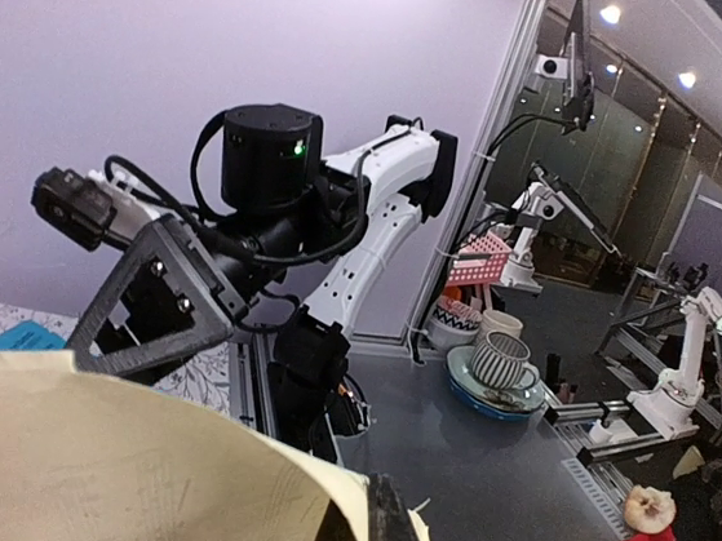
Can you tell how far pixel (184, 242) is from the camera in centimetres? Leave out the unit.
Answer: 19.7
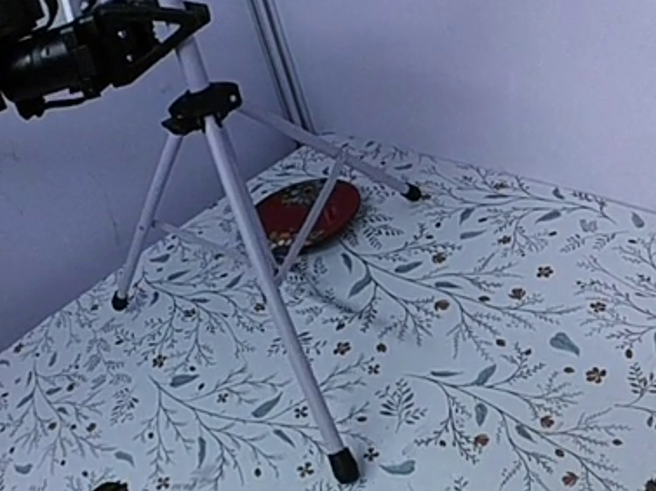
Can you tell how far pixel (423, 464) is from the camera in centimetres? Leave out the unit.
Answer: 43.1
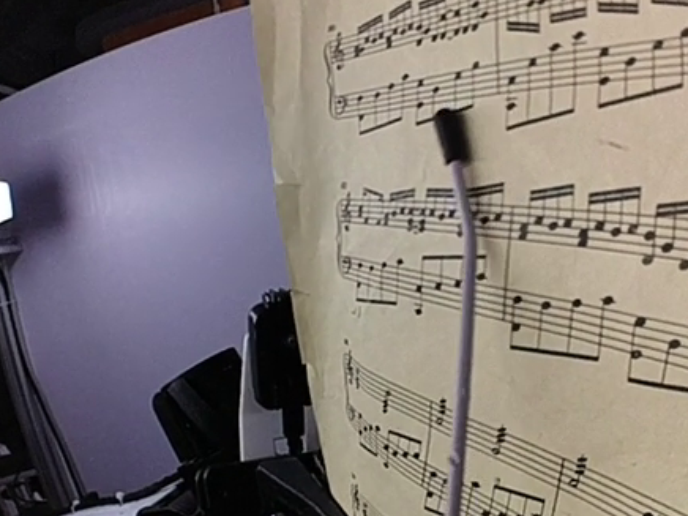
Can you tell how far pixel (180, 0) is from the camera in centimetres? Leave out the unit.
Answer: 237.0
